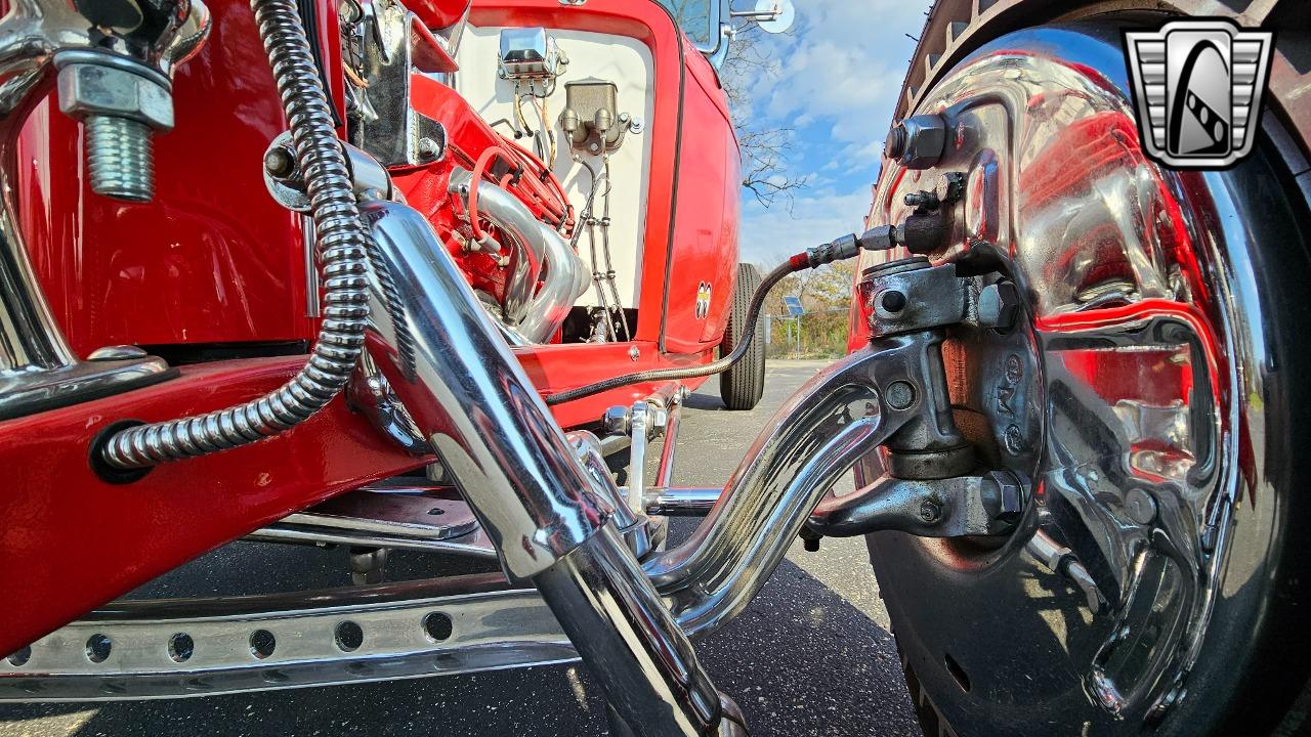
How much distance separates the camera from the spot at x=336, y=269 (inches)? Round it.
About 8 inches
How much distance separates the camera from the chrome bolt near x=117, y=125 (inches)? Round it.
About 8 inches
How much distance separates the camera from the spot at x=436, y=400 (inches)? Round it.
About 9 inches
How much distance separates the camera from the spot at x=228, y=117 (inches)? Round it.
About 11 inches
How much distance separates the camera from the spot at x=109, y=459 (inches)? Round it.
About 8 inches
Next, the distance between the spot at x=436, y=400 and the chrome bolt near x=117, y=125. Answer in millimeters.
About 121 millimeters
